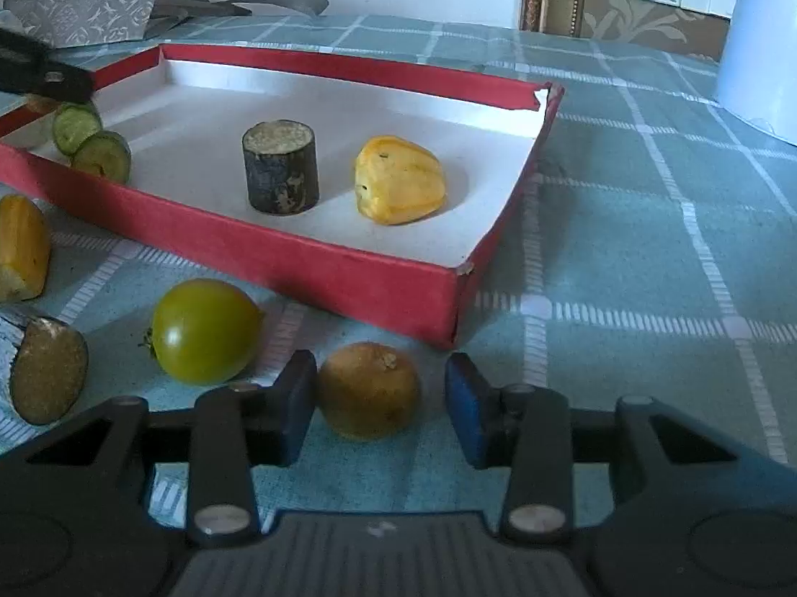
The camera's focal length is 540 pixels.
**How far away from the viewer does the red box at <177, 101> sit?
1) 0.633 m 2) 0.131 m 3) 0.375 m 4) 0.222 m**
3

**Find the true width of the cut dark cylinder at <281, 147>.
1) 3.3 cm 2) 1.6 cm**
1

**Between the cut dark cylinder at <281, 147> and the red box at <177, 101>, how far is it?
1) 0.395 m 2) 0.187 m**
2

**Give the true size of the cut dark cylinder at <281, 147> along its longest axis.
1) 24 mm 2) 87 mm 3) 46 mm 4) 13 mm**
3

